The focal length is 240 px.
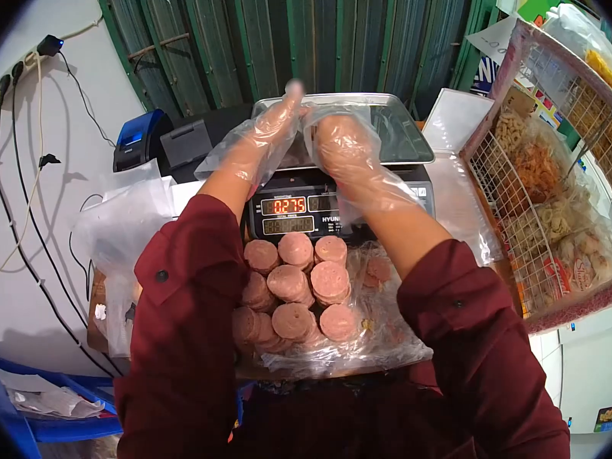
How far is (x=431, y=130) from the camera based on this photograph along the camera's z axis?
0.536 metres

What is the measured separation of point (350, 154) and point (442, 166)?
360 millimetres

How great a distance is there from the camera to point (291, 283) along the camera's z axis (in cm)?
27.3

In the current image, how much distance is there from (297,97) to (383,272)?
0.304 meters

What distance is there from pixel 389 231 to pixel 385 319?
174 mm

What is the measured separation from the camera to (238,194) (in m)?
0.253

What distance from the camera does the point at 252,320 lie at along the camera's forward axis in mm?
258

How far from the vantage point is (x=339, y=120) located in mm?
278

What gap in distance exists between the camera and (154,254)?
183mm

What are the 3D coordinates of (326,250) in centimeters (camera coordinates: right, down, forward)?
(2.7, 2.8, 31.7)

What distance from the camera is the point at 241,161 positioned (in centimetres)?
26.0

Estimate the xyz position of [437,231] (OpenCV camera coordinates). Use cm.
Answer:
(14.2, 0.2, 22.7)

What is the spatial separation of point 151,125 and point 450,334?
1.936 feet

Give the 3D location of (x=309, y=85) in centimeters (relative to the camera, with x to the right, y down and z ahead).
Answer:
(1.2, -51.9, 73.6)

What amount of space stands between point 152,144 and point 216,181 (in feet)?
0.900

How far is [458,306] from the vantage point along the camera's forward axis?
6.13 inches

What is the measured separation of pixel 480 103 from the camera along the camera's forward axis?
0.339 m
